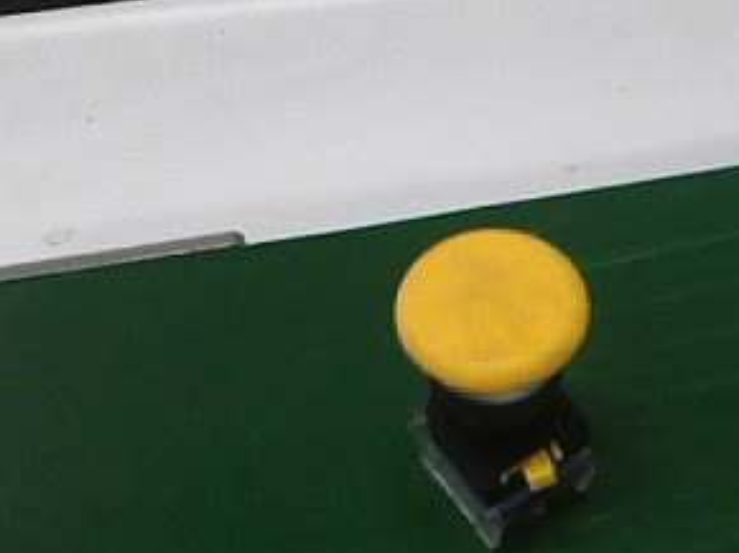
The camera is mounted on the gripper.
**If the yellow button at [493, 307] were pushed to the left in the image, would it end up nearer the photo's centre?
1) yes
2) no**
1

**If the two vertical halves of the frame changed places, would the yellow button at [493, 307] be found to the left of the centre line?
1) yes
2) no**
1

